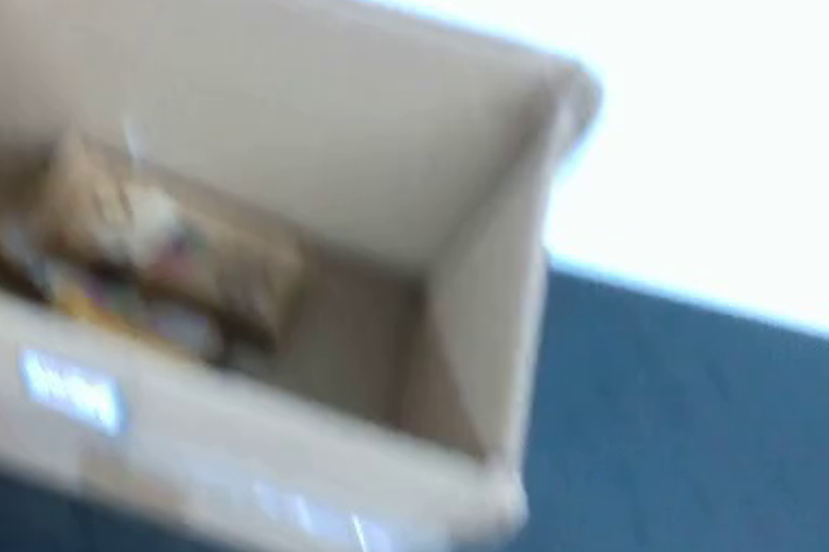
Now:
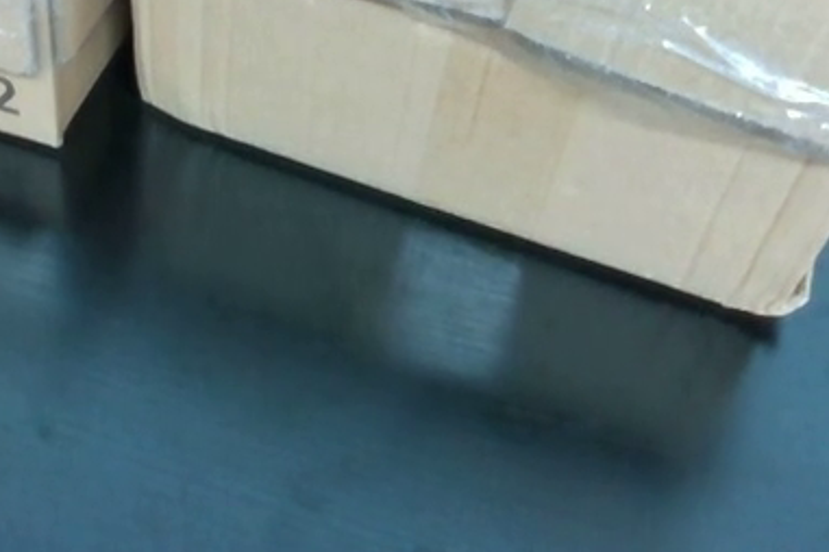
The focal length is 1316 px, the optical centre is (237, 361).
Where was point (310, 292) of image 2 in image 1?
out of view
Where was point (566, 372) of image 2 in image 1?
out of view
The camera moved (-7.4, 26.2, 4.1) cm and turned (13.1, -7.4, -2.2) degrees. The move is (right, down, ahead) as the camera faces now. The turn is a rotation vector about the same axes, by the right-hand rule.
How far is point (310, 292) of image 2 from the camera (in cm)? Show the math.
Match in image 1: out of view, so can't triangulate
Depth by eye ≈ 51.4 cm
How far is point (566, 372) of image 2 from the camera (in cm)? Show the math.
Match in image 1: out of view, so can't triangulate
Depth by eye ≈ 49.8 cm
